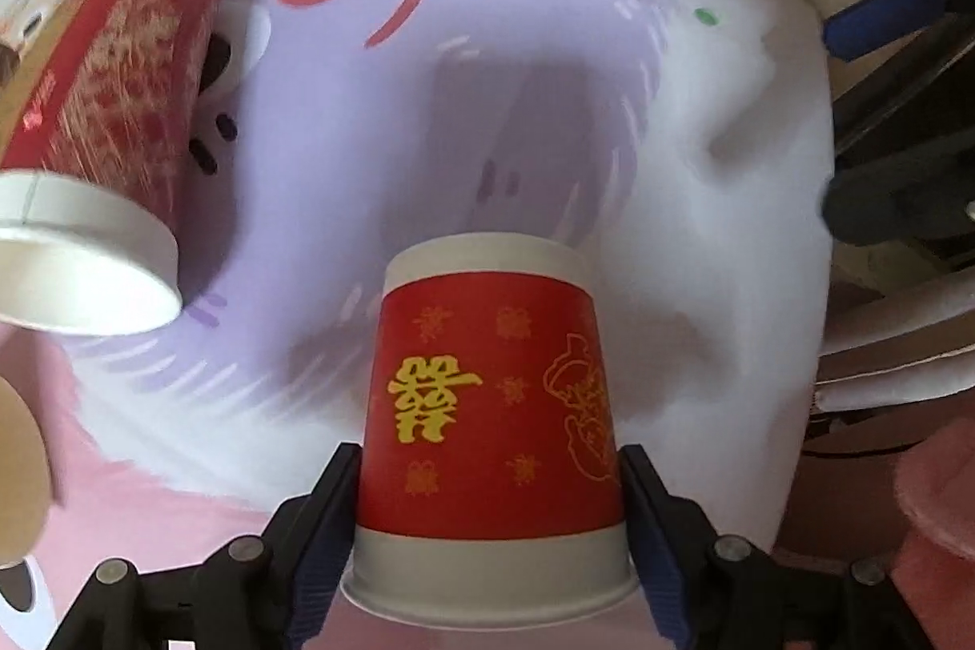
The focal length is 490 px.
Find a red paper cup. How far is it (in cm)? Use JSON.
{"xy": [490, 421], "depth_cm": 9.0}
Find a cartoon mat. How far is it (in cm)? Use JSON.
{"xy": [509, 51], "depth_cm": 18.3}
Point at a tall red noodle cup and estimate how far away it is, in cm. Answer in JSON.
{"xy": [102, 108], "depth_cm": 9.1}
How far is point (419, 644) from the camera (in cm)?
13.9
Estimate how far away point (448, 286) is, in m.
0.102
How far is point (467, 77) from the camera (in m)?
0.178
